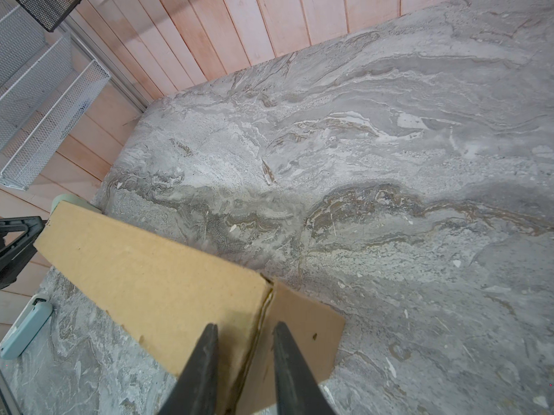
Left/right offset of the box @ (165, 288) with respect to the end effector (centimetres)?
left 4.0 centimeters

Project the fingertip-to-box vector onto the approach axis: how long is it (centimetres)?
approximately 2.8 centimeters

